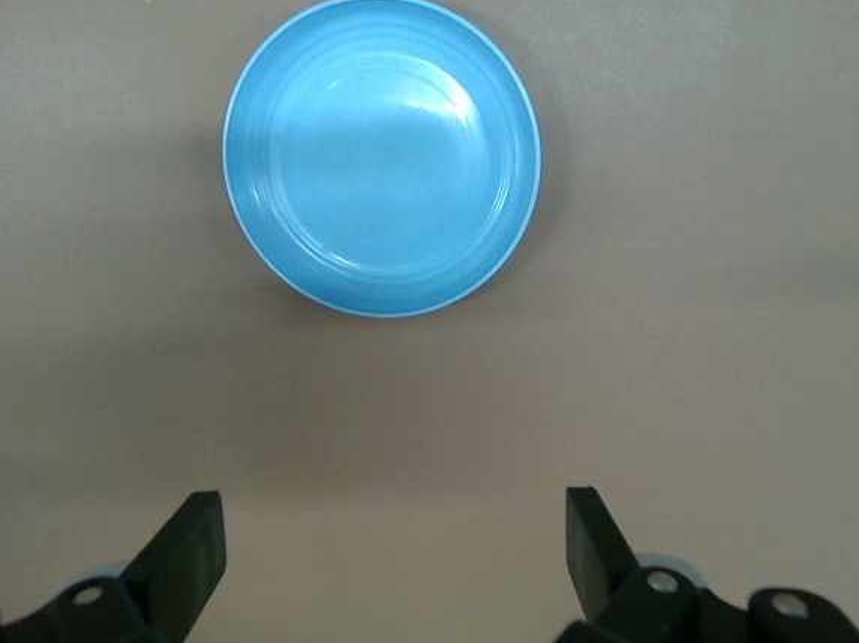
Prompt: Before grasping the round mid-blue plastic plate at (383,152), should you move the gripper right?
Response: no

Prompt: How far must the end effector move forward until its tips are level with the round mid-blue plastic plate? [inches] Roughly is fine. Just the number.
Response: 9

